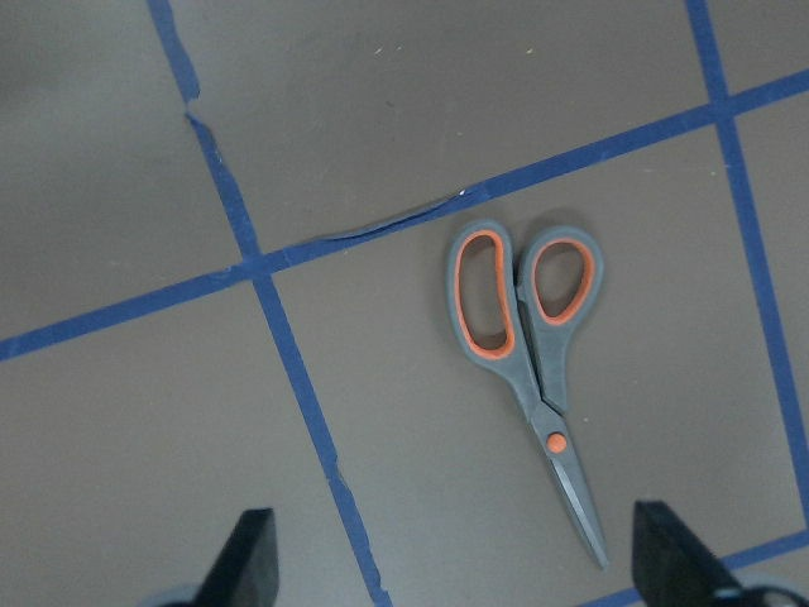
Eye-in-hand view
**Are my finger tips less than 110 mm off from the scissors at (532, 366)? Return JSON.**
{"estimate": false}

